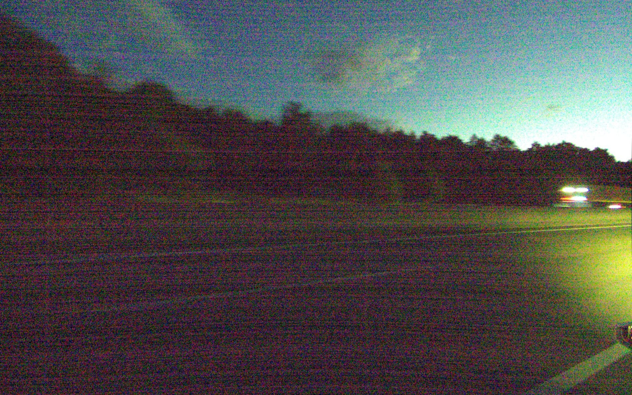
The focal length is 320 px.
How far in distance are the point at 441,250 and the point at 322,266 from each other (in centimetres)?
436

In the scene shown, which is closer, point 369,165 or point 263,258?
point 263,258

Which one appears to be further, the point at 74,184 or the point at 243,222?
the point at 74,184

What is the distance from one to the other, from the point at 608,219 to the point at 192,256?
28.9 metres

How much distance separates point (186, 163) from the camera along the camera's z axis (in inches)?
1188

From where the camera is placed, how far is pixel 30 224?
24.5 feet

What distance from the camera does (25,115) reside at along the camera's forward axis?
2307cm

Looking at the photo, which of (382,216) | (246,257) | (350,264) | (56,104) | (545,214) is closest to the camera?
(350,264)

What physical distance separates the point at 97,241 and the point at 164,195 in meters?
24.5

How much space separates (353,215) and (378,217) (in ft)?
4.12

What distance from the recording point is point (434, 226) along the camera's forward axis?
47.0ft

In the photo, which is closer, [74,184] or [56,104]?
[56,104]

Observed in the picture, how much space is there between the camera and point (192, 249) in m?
8.51

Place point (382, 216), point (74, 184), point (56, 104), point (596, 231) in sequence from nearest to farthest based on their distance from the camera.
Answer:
point (382, 216) → point (596, 231) → point (56, 104) → point (74, 184)

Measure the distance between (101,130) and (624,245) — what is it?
3287cm

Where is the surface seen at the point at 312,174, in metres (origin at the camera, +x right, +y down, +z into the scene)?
(-1.14, -4.68, 63.08)

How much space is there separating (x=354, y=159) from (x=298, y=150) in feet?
42.5

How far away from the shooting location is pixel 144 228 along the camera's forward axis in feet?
28.3

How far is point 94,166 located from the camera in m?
26.1

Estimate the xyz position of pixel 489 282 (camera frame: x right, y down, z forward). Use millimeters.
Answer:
(3096, 1434, 5868)

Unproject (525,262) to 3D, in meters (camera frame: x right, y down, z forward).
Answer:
(4.97, 1.44, 7.79)

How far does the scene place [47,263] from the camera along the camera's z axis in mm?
6439

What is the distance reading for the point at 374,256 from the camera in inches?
318
